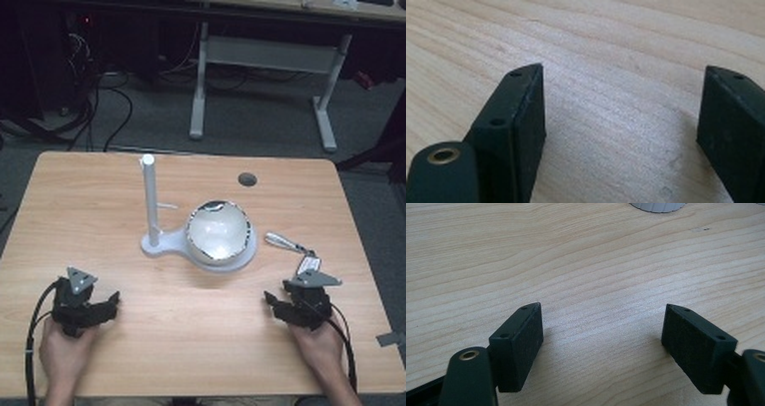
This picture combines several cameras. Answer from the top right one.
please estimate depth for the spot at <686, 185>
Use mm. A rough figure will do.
102 millimeters.
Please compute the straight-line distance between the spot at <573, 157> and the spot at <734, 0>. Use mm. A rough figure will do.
85 millimeters.
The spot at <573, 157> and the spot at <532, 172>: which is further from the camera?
The spot at <573, 157>.
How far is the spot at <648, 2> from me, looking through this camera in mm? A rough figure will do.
132 millimeters.
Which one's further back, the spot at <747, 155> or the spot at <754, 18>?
The spot at <754, 18>.
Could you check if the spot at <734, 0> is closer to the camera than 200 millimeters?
Yes.
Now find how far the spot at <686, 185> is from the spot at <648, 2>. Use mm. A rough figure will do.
68 millimeters.
